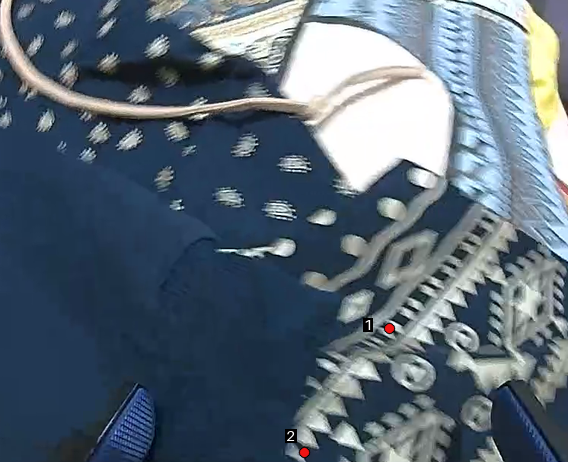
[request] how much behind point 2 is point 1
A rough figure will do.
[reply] 42mm
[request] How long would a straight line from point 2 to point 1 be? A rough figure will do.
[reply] 62mm
